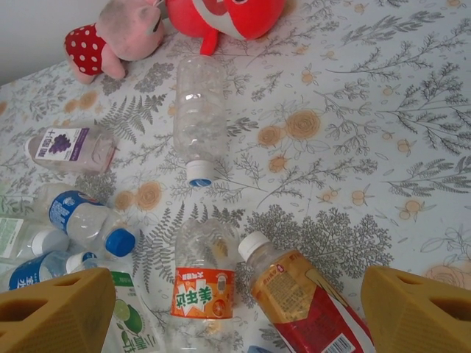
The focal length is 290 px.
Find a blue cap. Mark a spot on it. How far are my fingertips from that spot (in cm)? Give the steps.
Where the fingertips would meet: pixel (238, 281), depth ≈ 9.4 cm
Blue cap: pixel (120, 243), depth ≈ 33.3 cm
Ahead = object depth − fingertip depth = 33.3 − 9.4 = 23.9 cm
Right of the fingertips ≈ -13.4 cm
Down from the fingertips ≈ 4.3 cm
Straight-line distance = √(ahead² + right² + down²) = √(23.9² + (-13.4)² + 4.3²) = 27.7 cm
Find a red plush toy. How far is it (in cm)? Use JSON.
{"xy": [239, 18], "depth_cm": 36.0}
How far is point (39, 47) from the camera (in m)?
0.611
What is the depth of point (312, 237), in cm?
28.8
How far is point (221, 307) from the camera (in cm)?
25.1
